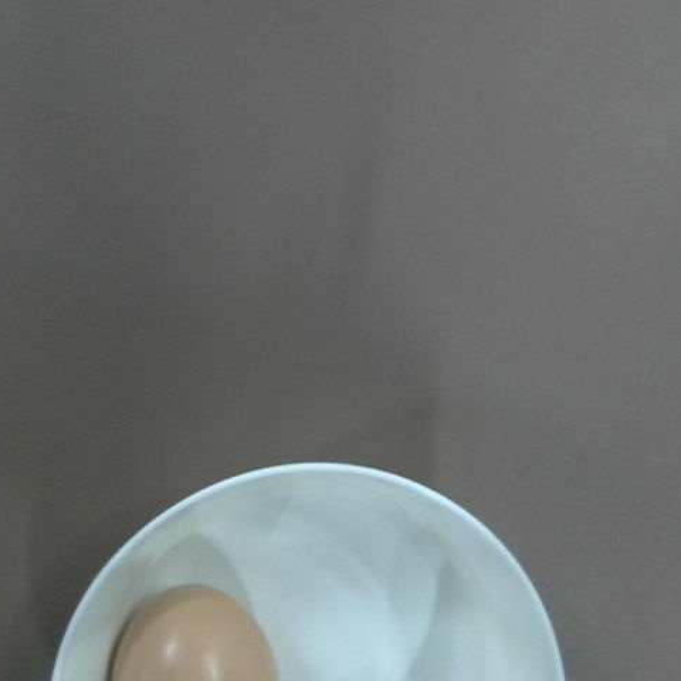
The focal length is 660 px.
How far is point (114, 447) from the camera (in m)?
0.196
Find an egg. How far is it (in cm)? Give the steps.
Location: (193, 632)
Opposite edges: (122, 632), (263, 632)
Size in pixels = 263 - 122 = 141 px
Physical size ≈ 3.5 cm
Depth = focal length * physical size / size in pixels = 660 * 3.5 / 141 = 16.4 cm
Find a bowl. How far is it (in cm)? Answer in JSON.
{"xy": [366, 575], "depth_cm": 19.9}
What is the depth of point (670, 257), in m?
0.210
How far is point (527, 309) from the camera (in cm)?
20.6
